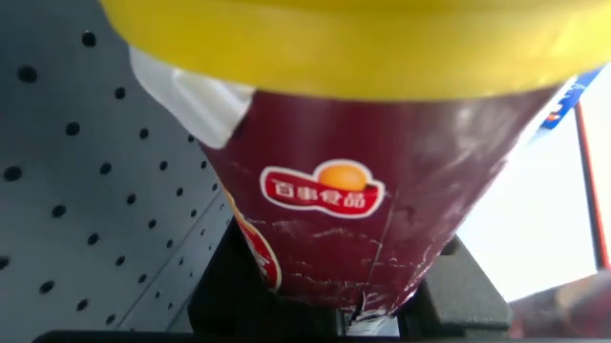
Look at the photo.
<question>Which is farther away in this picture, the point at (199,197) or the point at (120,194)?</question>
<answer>the point at (199,197)</answer>
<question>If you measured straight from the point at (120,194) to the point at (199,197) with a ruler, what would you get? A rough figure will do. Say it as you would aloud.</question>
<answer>six centimetres</answer>
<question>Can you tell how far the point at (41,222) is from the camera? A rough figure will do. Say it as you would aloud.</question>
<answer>twelve centimetres</answer>
